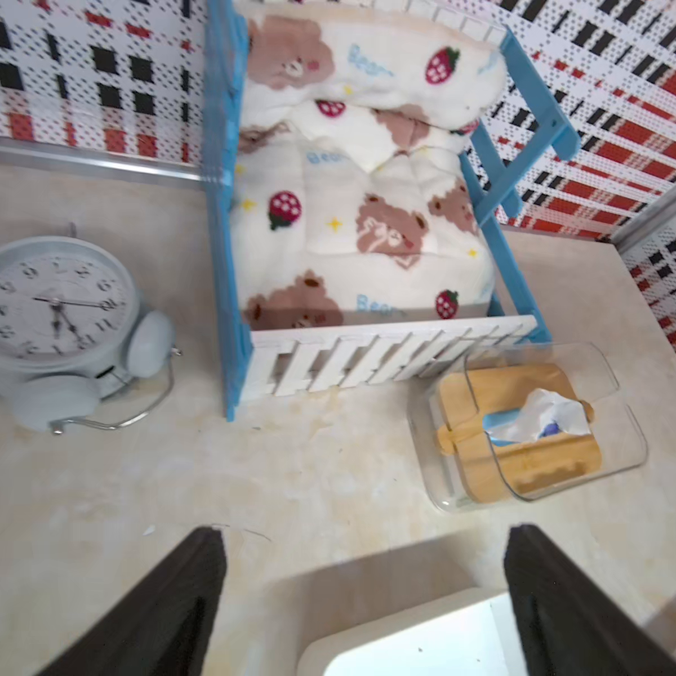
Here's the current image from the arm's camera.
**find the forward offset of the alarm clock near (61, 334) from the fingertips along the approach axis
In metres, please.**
0.173 m

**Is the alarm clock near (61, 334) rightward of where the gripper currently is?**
no

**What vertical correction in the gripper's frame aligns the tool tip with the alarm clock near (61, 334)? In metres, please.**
down: 0.031 m

